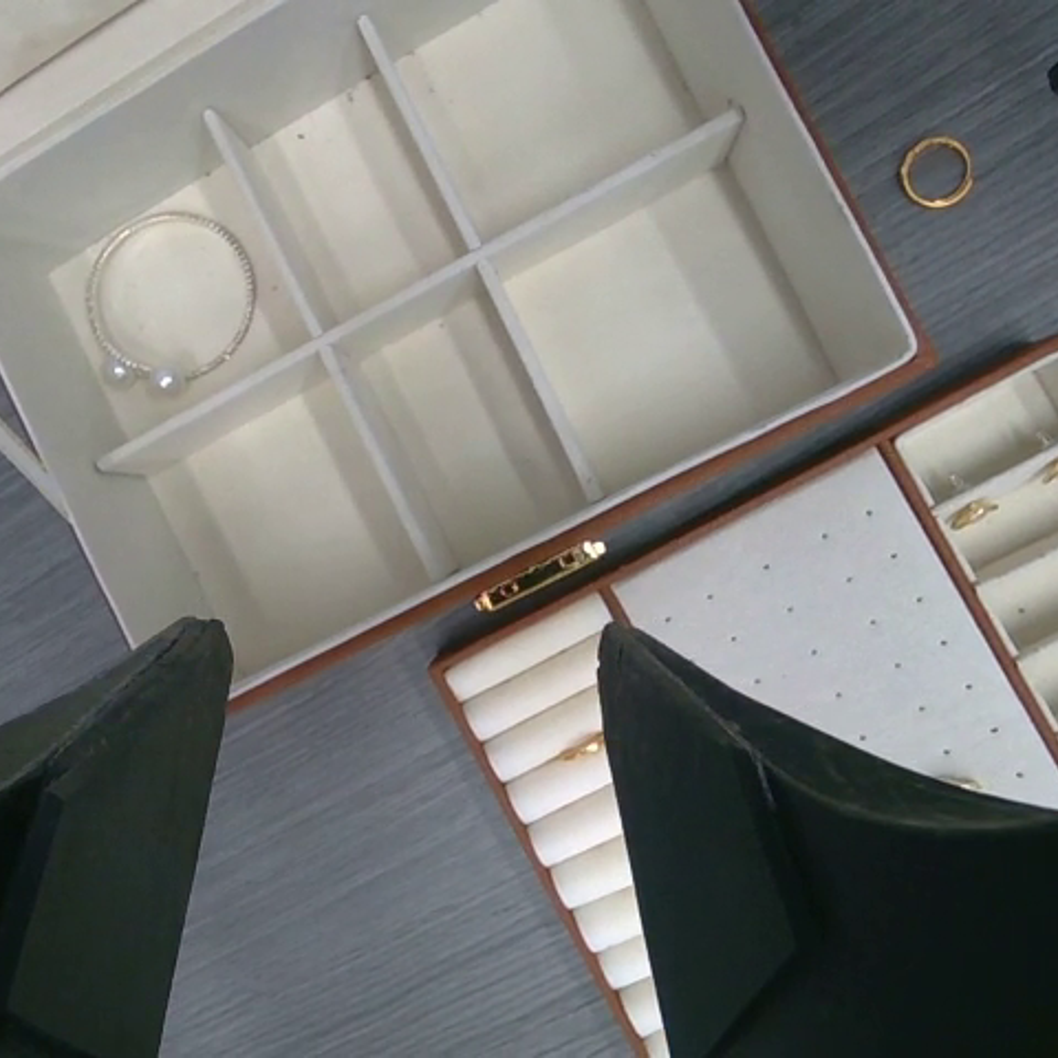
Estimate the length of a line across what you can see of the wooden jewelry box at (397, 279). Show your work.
Physical span ≈ 22.1 cm
Opposite edges: (42, 457), (782, 89)
Span in pixels = √((782 − 42)² + (457 − 89)²) = 826 px
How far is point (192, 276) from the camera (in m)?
0.296
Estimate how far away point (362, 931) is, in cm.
30.2
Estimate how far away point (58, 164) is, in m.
0.252
